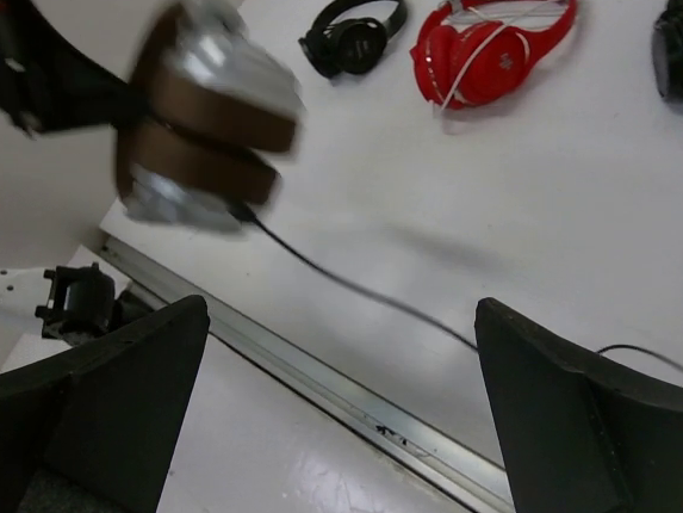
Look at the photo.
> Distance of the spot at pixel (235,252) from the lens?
63.7 centimetres.
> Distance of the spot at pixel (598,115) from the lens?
44.7 centimetres.
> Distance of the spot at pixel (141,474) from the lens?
10.7 centimetres.
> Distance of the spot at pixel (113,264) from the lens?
78.1 centimetres.
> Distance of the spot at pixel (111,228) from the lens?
82.1 centimetres.
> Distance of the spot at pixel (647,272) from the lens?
37.3 centimetres.
